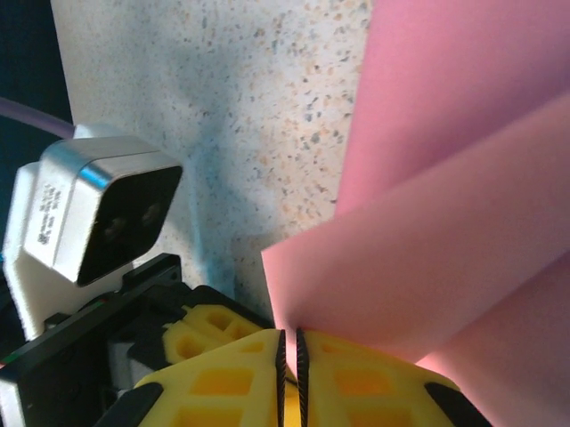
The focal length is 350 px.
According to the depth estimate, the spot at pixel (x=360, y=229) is 7.2 centimetres from the camera.
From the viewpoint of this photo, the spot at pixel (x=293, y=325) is 9.2 centimetres away.
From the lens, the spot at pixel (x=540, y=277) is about 6.6 centimetres away.
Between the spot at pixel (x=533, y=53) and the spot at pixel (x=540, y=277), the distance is 4.1 centimetres.
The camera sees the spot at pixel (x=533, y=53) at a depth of 6.2 centimetres.
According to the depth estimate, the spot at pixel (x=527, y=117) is 6.1 centimetres from the camera.
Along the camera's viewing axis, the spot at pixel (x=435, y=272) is 7.1 centimetres out.
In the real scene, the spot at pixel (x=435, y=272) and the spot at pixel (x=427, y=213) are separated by 1.3 centimetres, point to point.
